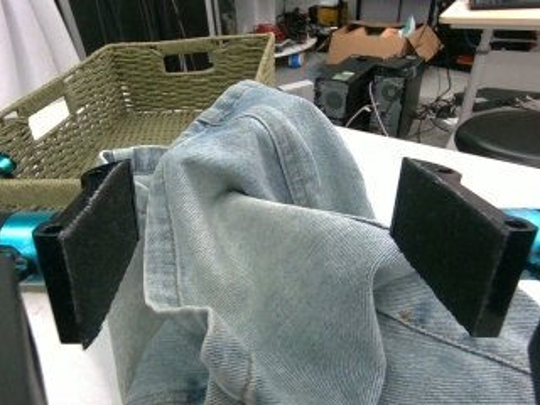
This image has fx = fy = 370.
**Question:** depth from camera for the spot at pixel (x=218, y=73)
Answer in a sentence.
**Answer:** The spot at pixel (x=218, y=73) appears at a camera distance of 549 mm.

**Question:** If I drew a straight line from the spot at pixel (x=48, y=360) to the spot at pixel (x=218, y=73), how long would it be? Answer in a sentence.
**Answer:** The straight-line distance between the spot at pixel (x=48, y=360) and the spot at pixel (x=218, y=73) is 437 mm.

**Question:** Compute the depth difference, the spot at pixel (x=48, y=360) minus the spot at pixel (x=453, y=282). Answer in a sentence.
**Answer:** The depth gap between the spot at pixel (x=453, y=282) and the farther spot at pixel (x=48, y=360) is 167 mm.

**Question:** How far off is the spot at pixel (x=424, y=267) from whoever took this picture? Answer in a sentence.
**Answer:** The distance between the lens and the spot at pixel (x=424, y=267) is 99 mm.

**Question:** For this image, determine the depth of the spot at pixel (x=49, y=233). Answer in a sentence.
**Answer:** Relative to the camera, the spot at pixel (x=49, y=233) sits at a depth of 67 mm.

